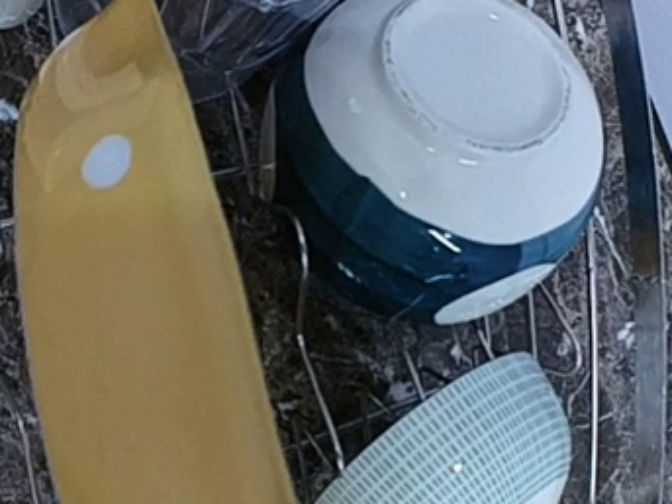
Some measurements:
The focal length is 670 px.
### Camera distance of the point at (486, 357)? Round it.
Approximately 34 cm.

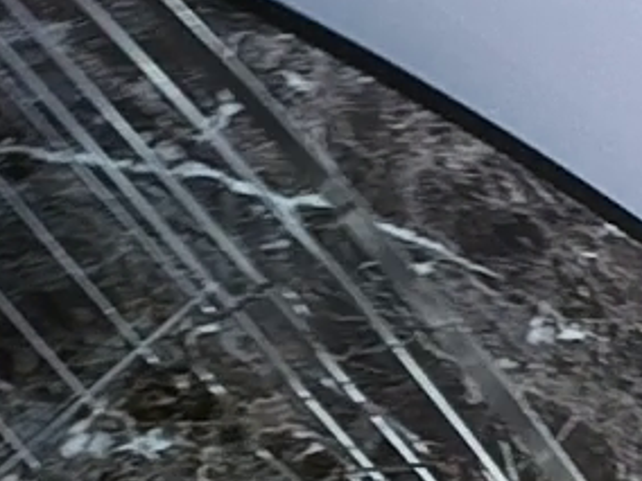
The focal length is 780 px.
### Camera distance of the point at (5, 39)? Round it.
Approximately 33 cm.

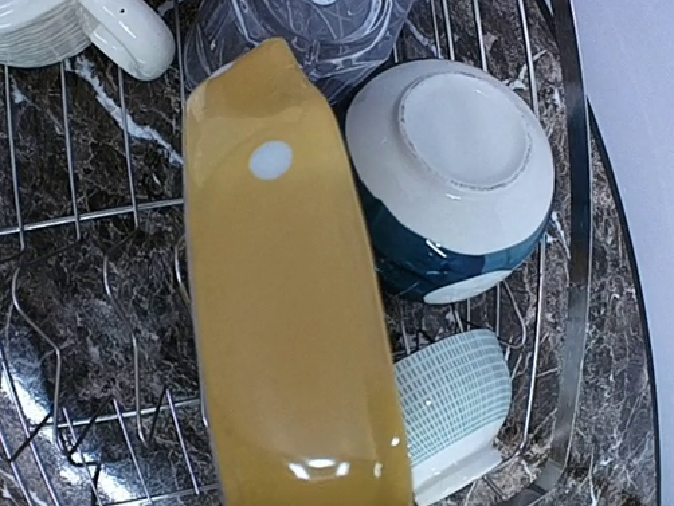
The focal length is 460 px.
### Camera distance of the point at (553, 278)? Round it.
Approximately 36 cm.

